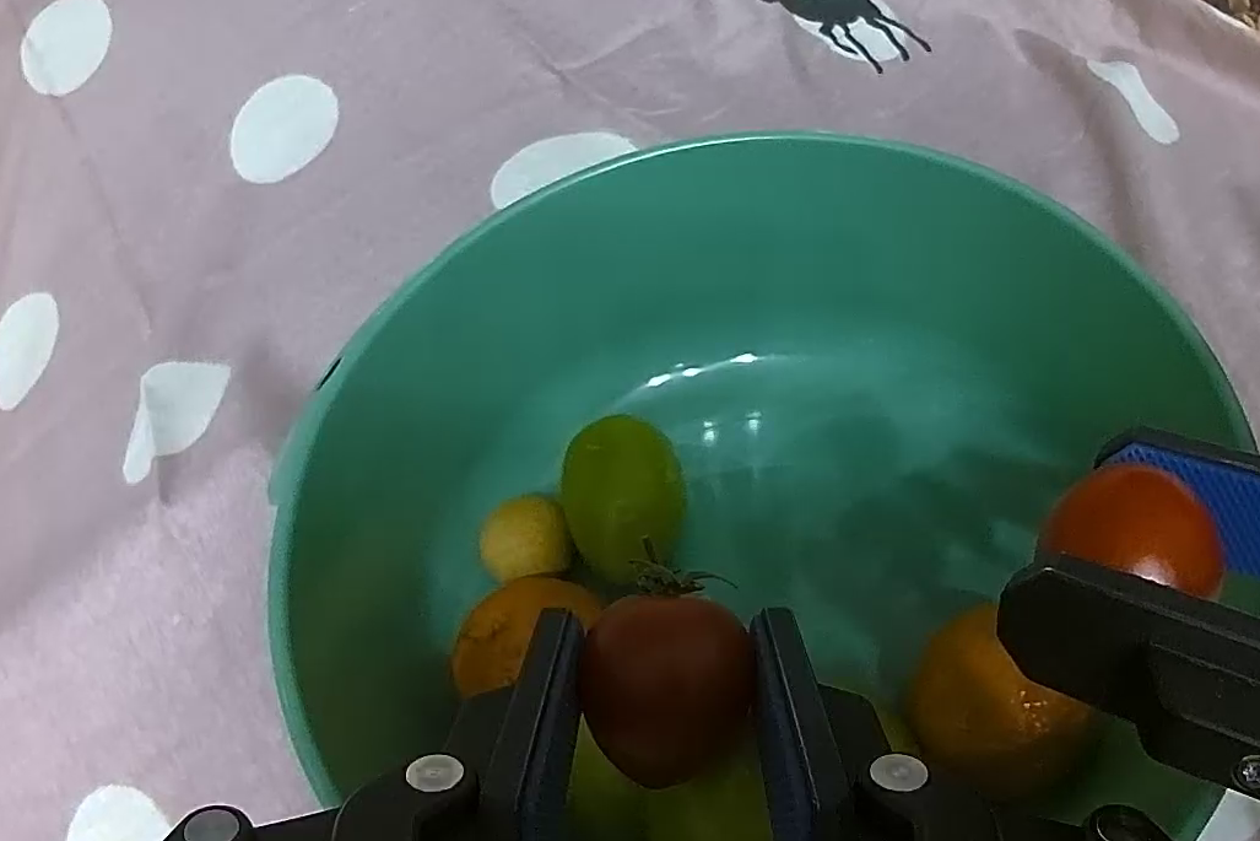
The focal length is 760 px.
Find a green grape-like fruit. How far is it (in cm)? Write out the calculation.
Location: (622, 489)
Endpoints: (568, 525), (682, 476)
Apparent size = √((682 - 568)² + (525 - 476)²) = 124 px
True size ≈ 3.3 cm
Depth = focal length · true size / apparent size = 760 · 3.3 / 124 = 20.2 cm
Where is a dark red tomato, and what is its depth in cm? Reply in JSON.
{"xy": [663, 688], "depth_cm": 10.4}
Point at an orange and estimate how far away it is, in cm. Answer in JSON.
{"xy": [988, 707], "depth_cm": 13.9}
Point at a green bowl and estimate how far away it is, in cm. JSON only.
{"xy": [861, 332], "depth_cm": 22.2}
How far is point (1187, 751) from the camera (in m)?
0.062
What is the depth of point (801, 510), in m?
0.213
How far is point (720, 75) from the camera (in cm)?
35.3
